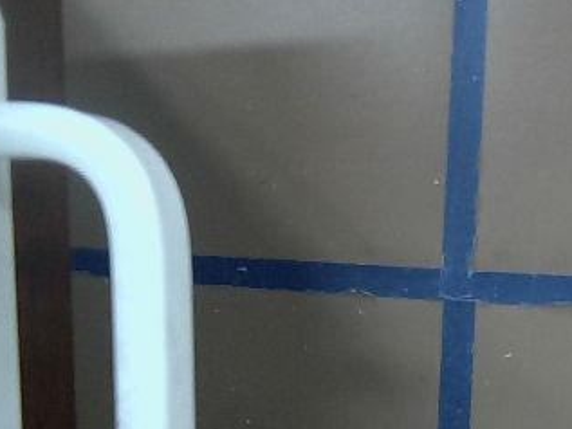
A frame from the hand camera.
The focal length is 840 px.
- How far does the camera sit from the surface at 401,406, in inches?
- About 9.9 inches from the camera.
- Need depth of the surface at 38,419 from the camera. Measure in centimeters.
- Its depth is about 14.7 centimeters.
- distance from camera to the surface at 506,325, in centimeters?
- 24.3 centimeters, roughly.
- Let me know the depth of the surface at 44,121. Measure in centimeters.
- Its depth is about 11.8 centimeters.
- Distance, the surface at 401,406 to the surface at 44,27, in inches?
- Just about 6.1 inches.
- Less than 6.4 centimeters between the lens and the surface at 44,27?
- no
